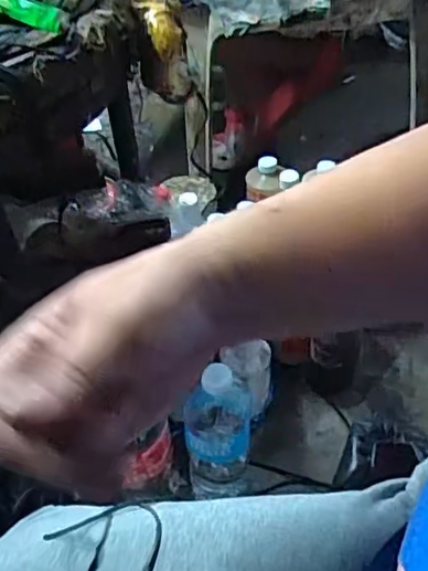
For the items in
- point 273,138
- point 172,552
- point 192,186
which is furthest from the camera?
point 273,138

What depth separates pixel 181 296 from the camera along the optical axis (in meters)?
0.248

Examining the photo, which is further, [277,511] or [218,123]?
[218,123]

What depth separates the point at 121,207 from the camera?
2.416 feet

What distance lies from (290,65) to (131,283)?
124.6 centimetres

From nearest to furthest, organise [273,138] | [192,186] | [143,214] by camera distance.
[143,214], [192,186], [273,138]

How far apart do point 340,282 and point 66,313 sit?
5.17 inches

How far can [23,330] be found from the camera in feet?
0.773

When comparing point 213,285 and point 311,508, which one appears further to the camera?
point 311,508

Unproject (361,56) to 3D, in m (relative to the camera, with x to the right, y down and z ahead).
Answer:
(0.328, -0.509, 1.440)

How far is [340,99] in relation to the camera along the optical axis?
54.91 inches

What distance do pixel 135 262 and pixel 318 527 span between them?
18.6 centimetres

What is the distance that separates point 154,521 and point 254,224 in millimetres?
188

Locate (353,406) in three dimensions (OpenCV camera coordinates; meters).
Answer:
(0.203, 0.177, 0.902)

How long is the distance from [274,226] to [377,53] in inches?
52.25

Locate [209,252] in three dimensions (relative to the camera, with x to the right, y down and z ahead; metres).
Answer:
(-0.002, -0.014, 0.265)

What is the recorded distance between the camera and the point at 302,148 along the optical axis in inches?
50.86

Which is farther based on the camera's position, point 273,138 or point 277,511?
point 273,138

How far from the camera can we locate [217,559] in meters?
0.320

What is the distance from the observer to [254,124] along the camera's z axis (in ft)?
3.977

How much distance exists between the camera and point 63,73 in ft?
1.573

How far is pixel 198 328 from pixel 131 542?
0.154 meters

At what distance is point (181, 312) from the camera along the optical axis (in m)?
0.249
